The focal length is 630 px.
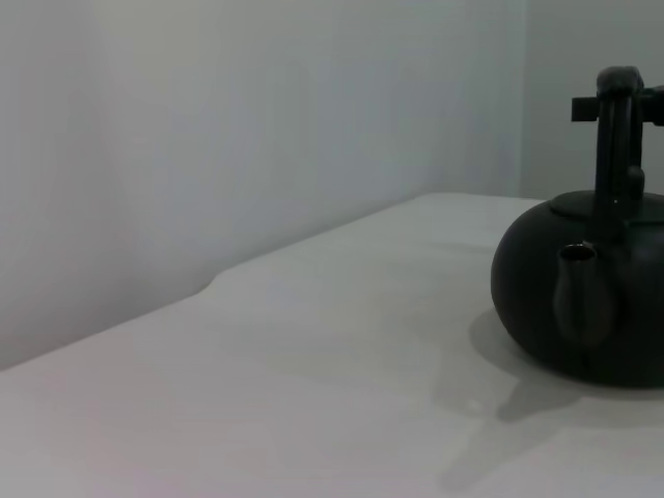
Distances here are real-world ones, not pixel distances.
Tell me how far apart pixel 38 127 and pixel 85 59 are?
2.47 inches

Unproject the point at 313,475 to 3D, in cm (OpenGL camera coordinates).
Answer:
(-0.6, -11.3, -32.1)

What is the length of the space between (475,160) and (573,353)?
63.0 centimetres

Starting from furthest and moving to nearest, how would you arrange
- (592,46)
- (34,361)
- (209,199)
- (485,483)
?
(592,46)
(209,199)
(34,361)
(485,483)

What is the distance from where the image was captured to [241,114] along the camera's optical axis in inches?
23.64

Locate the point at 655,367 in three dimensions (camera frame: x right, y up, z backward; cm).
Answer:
(18.1, -6.4, -35.1)

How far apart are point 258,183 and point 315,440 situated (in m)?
0.34

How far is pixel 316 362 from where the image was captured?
1.417ft

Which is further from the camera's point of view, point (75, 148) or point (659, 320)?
point (75, 148)

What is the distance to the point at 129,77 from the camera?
50.6 centimetres

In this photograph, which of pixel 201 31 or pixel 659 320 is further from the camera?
pixel 201 31

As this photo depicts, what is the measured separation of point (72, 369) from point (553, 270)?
32.7cm

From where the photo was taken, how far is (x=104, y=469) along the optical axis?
339 mm

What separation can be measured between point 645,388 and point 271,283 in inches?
12.67

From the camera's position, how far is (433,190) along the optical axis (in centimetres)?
88.2

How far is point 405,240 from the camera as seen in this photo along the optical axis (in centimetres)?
68.3

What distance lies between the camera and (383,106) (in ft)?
2.50

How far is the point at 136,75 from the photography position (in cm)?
51.1

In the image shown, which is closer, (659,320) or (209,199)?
(659,320)

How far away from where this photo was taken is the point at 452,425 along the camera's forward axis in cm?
35.2

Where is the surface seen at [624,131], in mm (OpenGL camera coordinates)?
(160, 65, -341)

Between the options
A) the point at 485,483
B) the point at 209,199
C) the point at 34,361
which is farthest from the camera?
the point at 209,199

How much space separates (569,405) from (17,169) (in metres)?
0.40
